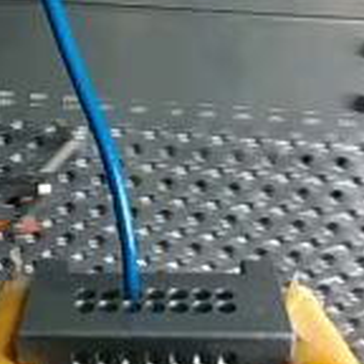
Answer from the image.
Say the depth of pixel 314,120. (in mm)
440 millimetres
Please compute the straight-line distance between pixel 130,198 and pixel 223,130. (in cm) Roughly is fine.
7 centimetres
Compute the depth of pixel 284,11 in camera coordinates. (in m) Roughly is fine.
0.43 metres
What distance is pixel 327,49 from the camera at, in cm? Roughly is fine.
43 centimetres
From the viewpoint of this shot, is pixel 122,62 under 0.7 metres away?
yes
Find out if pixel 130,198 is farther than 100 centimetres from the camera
no
